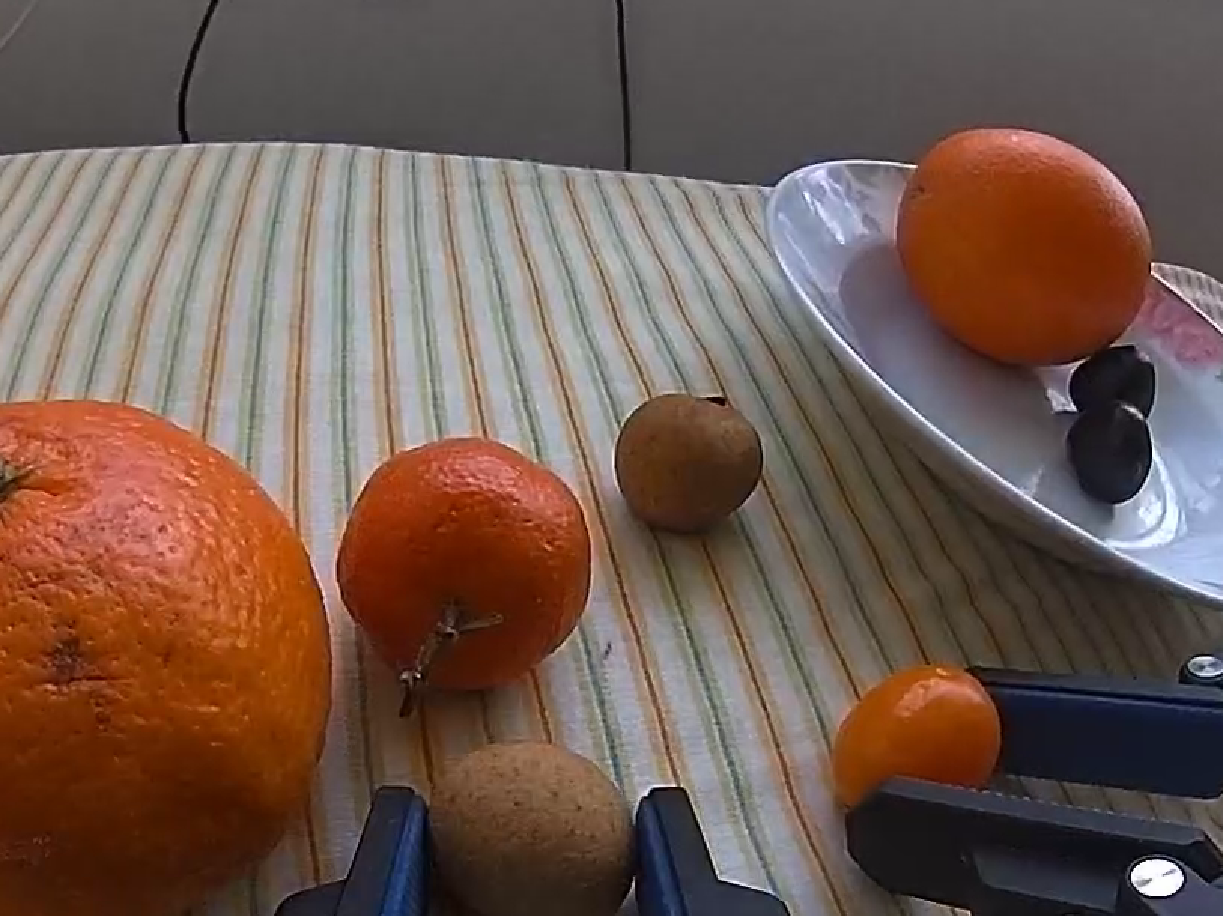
Suppose the small tan fruit at (533, 835) were placed in the brown round fruit at (688, 462)'s spot. Would it appear smaller in the camera image than it does now?
Answer: yes
Would taping a card over the right half of the image leave the striped cloth at (282, 286) mostly uncovered?
Answer: yes
